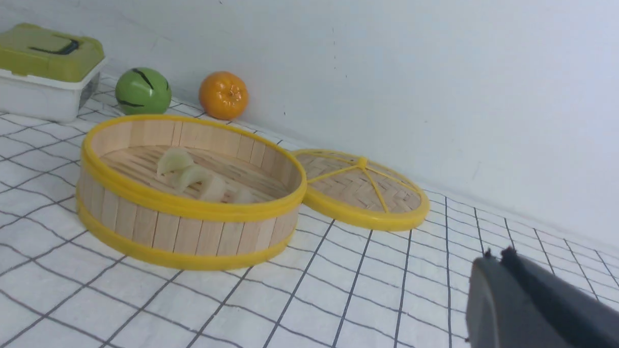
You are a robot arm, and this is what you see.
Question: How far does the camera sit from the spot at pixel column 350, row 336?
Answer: Roughly 14.9 inches from the viewpoint.

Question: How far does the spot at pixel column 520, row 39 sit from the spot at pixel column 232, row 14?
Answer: I'd say 16.5 inches.

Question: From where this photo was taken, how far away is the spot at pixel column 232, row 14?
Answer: I'd estimate 28.2 inches.

